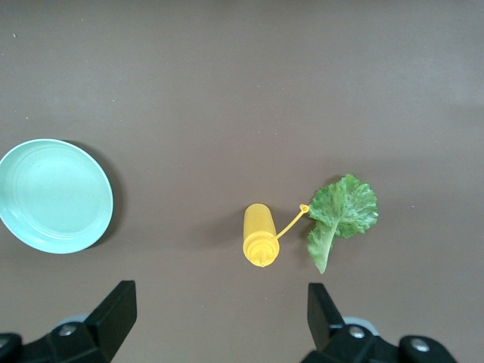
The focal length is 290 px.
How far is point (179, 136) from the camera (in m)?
0.491
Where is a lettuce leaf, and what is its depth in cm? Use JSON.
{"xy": [343, 209], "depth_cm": 49.6}
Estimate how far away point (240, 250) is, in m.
0.534
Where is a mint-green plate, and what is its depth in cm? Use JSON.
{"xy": [56, 193], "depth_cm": 50.4}
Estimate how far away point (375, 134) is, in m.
0.491
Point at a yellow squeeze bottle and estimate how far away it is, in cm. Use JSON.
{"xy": [261, 243], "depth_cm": 37.1}
